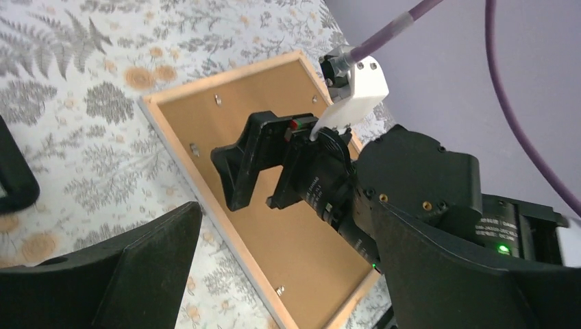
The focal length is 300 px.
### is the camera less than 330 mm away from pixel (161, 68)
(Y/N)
N.

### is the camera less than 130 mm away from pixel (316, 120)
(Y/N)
N.

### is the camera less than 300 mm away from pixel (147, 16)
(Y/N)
N.

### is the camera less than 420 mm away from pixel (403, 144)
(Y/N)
Y.

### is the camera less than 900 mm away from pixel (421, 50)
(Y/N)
Y.

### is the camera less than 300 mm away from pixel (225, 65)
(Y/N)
N.

